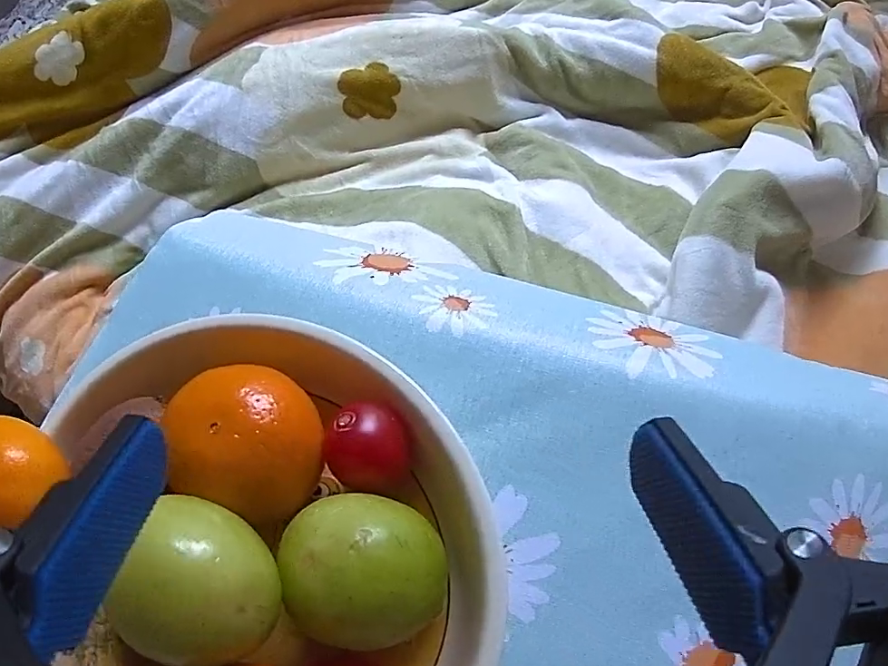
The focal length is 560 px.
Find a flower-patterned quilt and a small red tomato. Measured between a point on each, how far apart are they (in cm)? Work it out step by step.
Flower-patterned quilt: pixel (565, 75), depth: about 52.4 cm
Small red tomato: pixel (369, 444), depth: about 17.3 cm
Difference across the image: about 31.0 cm
Depth difference = 52.4 - 17.3 = 35.1 cm
Distance = sqrt(difference across the image^2 + depth difference^2) = sqrt(31.0^2 + 35.1^2) = 46.8 cm
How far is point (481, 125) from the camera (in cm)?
54.3
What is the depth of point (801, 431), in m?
0.17
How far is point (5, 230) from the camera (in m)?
0.56
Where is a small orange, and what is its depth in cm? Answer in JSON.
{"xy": [243, 432], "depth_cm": 16.5}
